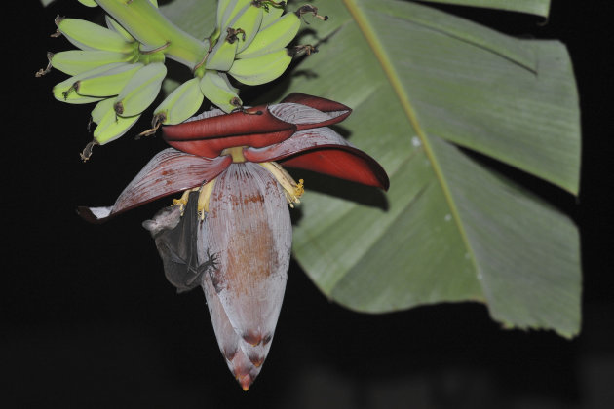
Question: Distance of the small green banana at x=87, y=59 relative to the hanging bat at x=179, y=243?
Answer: 17.6 centimeters

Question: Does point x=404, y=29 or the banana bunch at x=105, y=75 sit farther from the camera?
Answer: point x=404, y=29

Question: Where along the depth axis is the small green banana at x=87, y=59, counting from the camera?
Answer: 82.8 centimeters

